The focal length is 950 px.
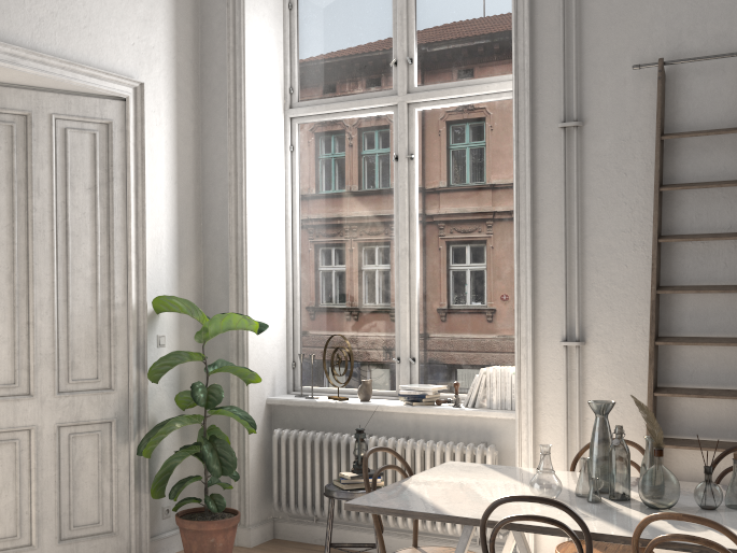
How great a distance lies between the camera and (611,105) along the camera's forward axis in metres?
5.07

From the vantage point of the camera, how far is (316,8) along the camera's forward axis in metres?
6.50

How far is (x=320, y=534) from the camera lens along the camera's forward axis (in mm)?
6148

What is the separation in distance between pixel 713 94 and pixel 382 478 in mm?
2827

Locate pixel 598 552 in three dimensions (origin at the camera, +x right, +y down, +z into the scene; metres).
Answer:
(1.04, 1.25, 4.35)

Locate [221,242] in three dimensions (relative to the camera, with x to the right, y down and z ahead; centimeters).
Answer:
(-97, -22, 623)

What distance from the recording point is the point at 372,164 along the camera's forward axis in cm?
629

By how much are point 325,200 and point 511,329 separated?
1553 millimetres

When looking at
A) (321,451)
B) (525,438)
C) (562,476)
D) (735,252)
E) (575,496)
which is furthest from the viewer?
(321,451)

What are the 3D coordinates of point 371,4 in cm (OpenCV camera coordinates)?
(2, -178, 630)

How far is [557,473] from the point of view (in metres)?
4.49

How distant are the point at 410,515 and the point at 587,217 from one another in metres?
2.12

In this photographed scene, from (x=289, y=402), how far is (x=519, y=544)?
244 centimetres

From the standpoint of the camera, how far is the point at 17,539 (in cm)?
522

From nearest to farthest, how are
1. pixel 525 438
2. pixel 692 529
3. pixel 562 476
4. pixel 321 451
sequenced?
pixel 692 529
pixel 562 476
pixel 525 438
pixel 321 451

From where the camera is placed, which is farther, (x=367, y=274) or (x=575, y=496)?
(x=367, y=274)

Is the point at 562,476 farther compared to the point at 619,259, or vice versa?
the point at 619,259

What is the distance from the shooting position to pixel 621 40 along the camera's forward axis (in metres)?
5.05

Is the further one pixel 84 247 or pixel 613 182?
pixel 84 247

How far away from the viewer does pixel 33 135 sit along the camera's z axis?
532 centimetres

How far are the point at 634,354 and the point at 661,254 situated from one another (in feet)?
1.74

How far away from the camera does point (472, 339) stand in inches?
234

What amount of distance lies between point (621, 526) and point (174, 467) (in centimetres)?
303
